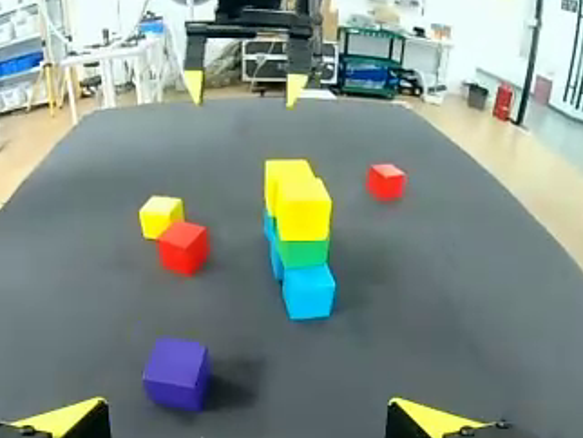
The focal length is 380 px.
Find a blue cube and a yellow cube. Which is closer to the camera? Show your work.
Blue cube: at (308, 288), depth ≈ 25.5 cm
Yellow cube: at (305, 201), depth ≈ 22.5 cm
Depths: 22.5 < 25.5
Closer to the camera: yellow cube
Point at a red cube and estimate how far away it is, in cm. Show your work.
Location: (183, 247)
Edges: (182, 221), (182, 274)
Size in the image = 274 − 221 = 53 px
Real size ≈ 4.3 cm
Depth = focal length × real size / size in the image = 380 × 4.3 / 53 = 30.8 cm
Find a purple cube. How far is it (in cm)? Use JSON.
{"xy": [174, 379], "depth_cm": 19.6}
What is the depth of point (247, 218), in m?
0.37
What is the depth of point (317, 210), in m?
0.23
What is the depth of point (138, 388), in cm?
22.3
